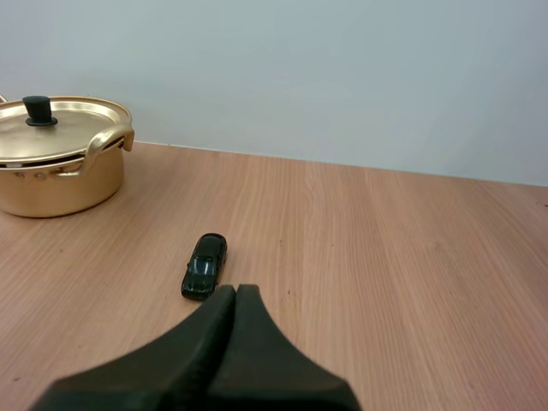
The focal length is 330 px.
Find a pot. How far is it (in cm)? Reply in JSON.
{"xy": [56, 163], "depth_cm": 29.2}
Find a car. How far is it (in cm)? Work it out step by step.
Location: (205, 266)
Endpoints: (189, 261), (220, 271)
Apparent span = √((220 − 189)² + (271 − 261)²) = 33 px
True span ≈ 2.8 cm
Distance = focal length × true span / apparent span = 330 × 2.8 / 33 = 28.0 cm
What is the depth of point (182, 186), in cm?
40.3
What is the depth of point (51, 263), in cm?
28.7
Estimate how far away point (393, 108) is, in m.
0.435
